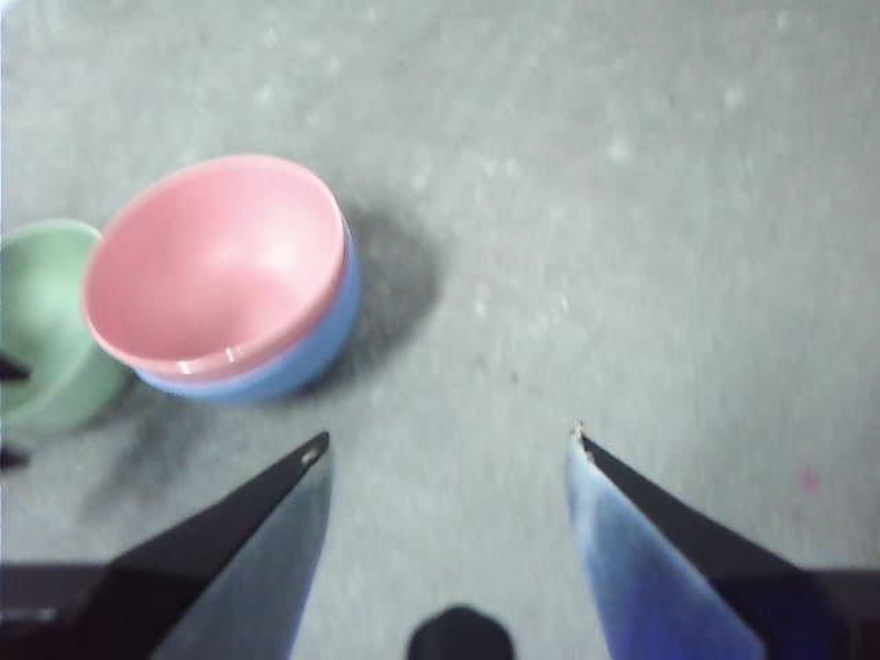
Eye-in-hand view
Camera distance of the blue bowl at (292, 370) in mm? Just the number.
323
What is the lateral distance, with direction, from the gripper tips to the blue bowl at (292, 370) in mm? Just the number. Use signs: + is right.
-82
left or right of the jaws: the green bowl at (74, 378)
left
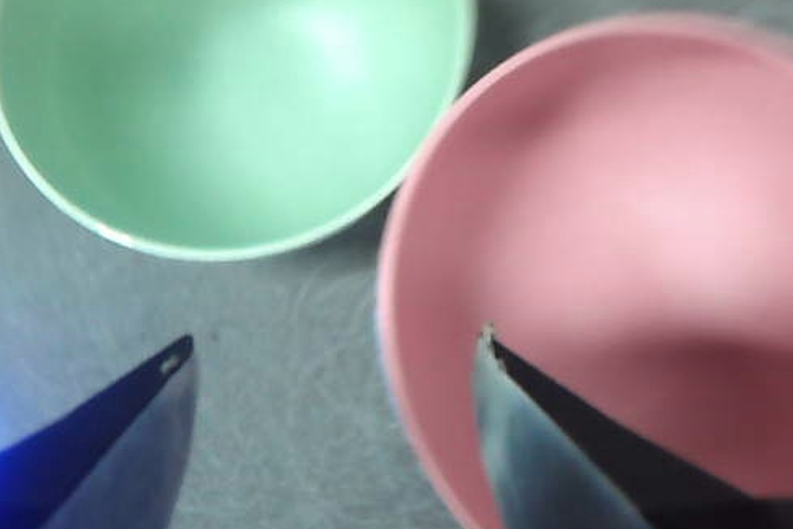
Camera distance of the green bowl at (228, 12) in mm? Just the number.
296
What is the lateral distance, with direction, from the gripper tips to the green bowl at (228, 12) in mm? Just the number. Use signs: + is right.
-43
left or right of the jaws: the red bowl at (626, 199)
right
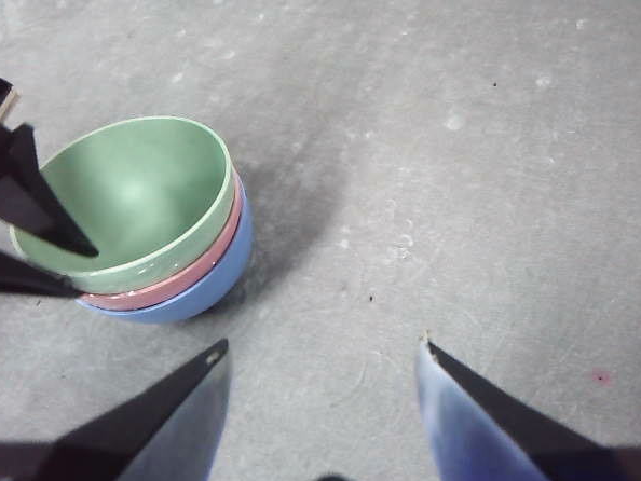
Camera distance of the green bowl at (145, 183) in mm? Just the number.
403
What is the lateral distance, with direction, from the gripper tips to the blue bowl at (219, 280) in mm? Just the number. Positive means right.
-72
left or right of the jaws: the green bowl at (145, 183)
left
